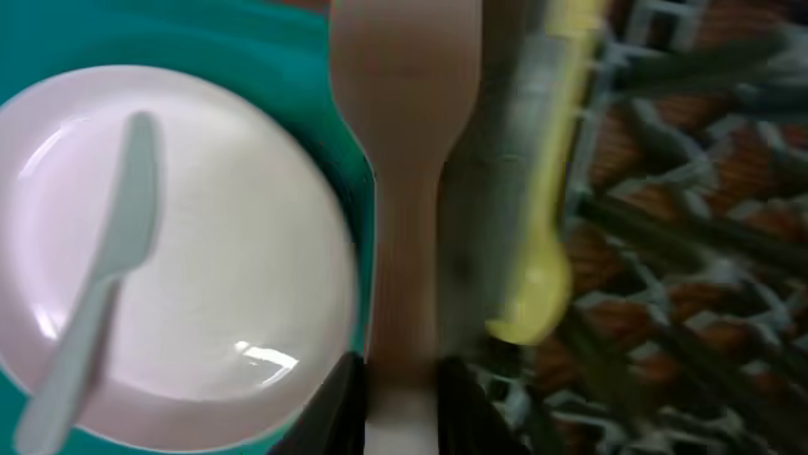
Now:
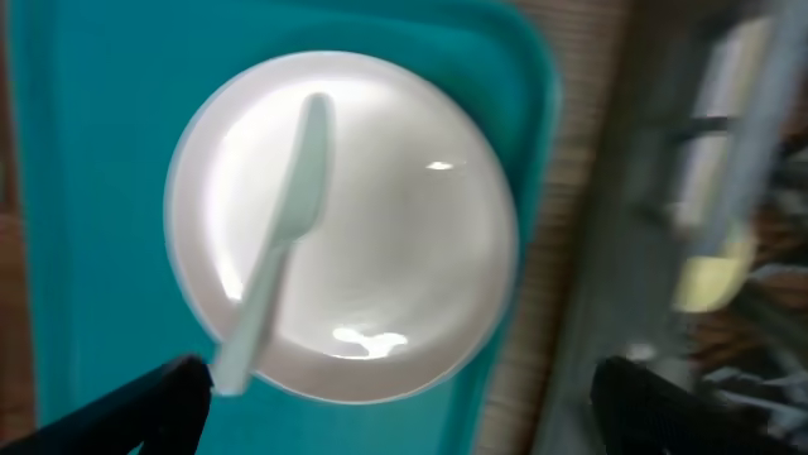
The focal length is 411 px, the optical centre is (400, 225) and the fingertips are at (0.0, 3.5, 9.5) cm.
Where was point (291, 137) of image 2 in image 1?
[112, 160]
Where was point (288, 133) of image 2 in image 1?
[108, 155]
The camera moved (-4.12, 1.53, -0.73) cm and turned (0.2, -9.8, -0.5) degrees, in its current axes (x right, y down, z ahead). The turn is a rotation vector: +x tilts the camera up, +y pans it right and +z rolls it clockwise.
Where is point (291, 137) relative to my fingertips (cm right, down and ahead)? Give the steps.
Same point in image 1: (112, 160)
Lens distortion: small
Without the rotation = (112, 160) rotated by (-0.2, 9.8, 0.5) degrees = (207, 166)
Parallax in x = 207 - 291 = -84 px
Pixels from centre = 207 - 400 = -193 px
Depth = (focal length * move right - pixels from centre * move ahead) / parallax = (411 * (-4.12) - (-193) * (-0.73)) / (-84) = (-1693.32 - 140.89) / (-84) = -1834.21 / (-84) = 21.8 cm
Right of the camera = (x - centre x) * depth / focal length = (291 - 400) * 21.8 / 411 = -5.8 cm
Down from the camera = (y - centre y) * depth / focal length = (137 - 225) * 21.8 / 411 = -4.7 cm
Offset = (right, down, depth) - fingertips = (-5.8, -4.7, 21.8) - (0.0, 3.5, 9.5) = (-5.8, -8.2, 12.3) cm
Between the fingers? no
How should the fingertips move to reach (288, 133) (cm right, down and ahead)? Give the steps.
Same point in image 1: (108, 155)
Lens distortion: small
Without the rotation = (108, 155) rotated by (-0.2, 9.8, 0.5) degrees = (204, 161)
Parallax in x = 204 - 288 = -84 px
Pixels from centre = 204 - 400 = -196 px
Depth = (focal length * move right - pixels from centre * move ahead) / parallax = (411 * (-4.12) - (-196) * (-0.73)) / (-84) = (-1693.32 - 143.08) / (-84) = -1836.4 / (-84) = 21.9 cm
Right of the camera = (x - centre x) * depth / focal length = (288 - 400) * 21.9 / 411 = -6.0 cm
Down from the camera = (y - centre y) * depth / focal length = (133 - 225) * 21.9 / 411 = -4.9 cm
Offset = (right, down, depth) - fingertips = (-6.0, -4.9, 21.9) - (0.0, 3.5, 9.5) = (-6.0, -8.4, 12.4) cm
Between the fingers? no
